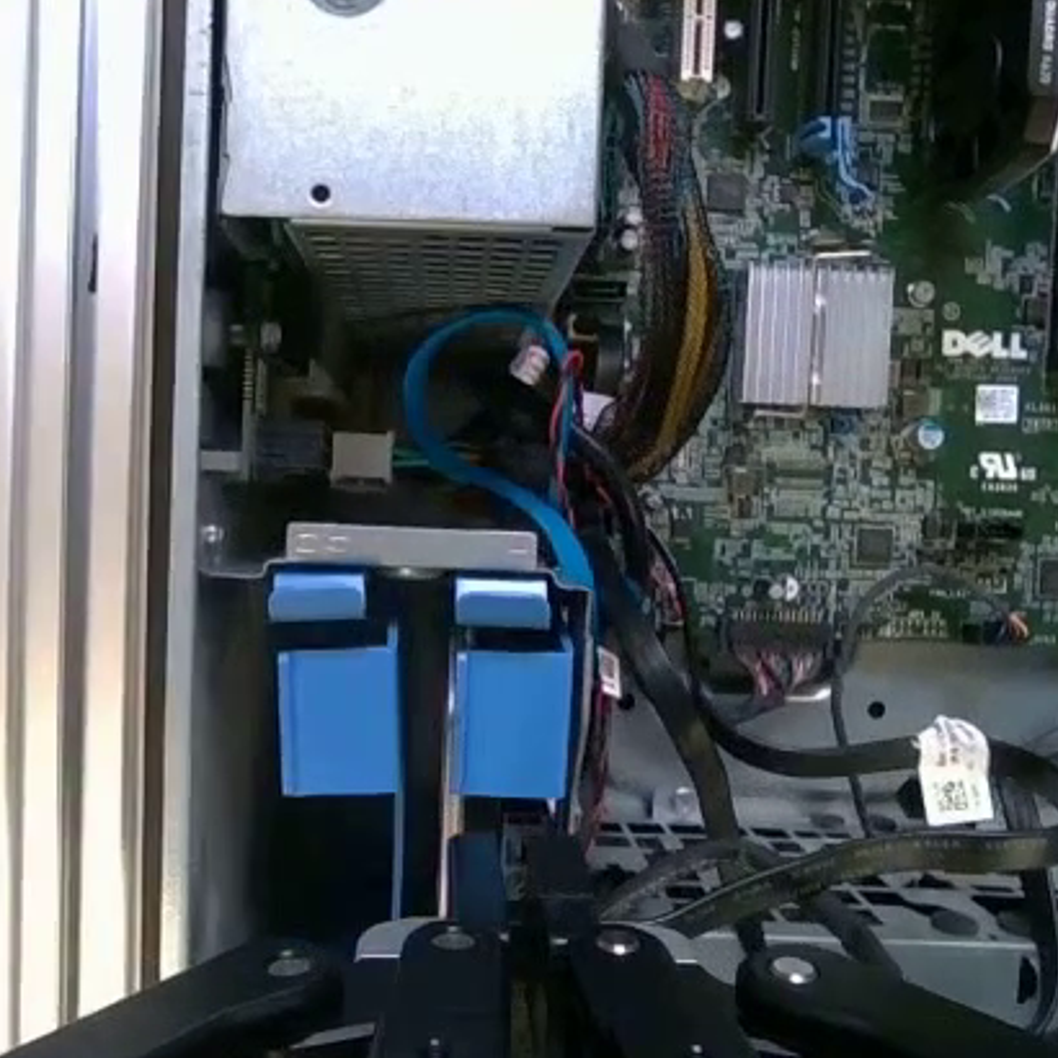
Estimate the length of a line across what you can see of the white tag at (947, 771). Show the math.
Actual span ≈ 1.3 cm
Opposite edges: (918, 773), (985, 769)
Span in the image = √((985 - 918)² + (773 - 769)²) = 67 px
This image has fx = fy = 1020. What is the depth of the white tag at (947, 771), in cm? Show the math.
Distance from the camera = focal length · actual span / span in the image = 1020 · 1.3 / 67 = 19.8 cm
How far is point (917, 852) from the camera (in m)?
0.182
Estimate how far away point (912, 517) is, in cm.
31.2
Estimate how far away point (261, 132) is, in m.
0.166
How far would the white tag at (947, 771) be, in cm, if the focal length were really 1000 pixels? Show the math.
Distance from the camera = focal length · actual span / span in the image = 1000 · 1.3 / 67 = 19.4 cm
